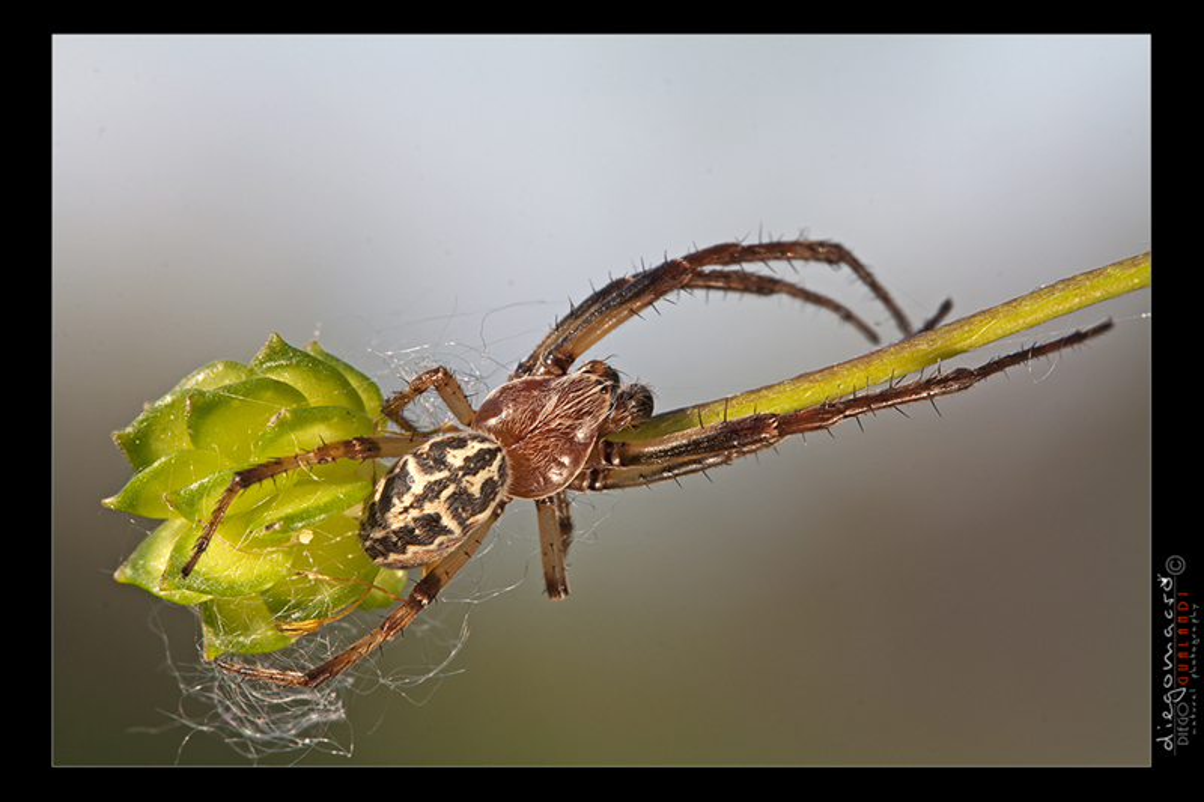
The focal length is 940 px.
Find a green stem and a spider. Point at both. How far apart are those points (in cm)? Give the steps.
Green stem: at (909, 352), depth ≈ 2.0 cm
Spider: at (566, 435), depth ≈ 2.5 cm
Difference in the image plane ≈ 0.8 cm
Depth difference = 2.5 − 2.0 = 0.5 cm
Straight-line distance = √(difference in the image plane² + depth difference²) = √(0.8² + 0.5²) = 0.9 cm
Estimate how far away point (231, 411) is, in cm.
1.9
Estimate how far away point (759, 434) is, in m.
0.02
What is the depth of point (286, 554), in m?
0.02
